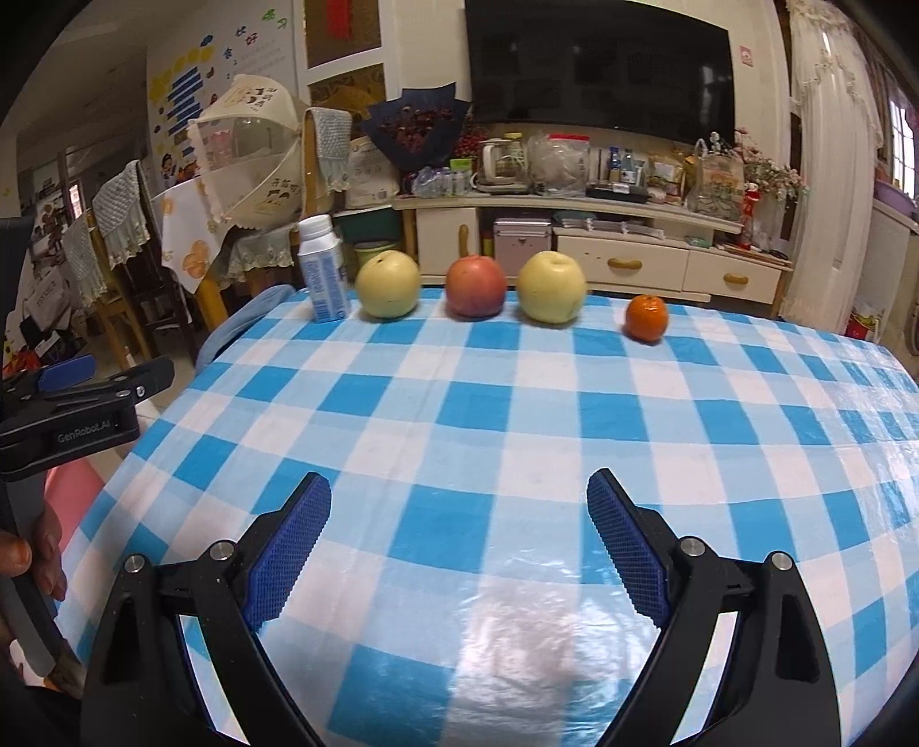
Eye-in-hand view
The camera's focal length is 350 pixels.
Is pulling the red apple to the left in the photo a way to move it away from the small orange seen at (646, 315)?
yes
Reading the scene left to right like a line of text, which comes first, the small orange seen at (646, 315) or the red apple?
the red apple
One statement says the white bottle seen at (320, 258) is right of the image centre; another says it is left. Which should be rejected, the first or the second?
the first
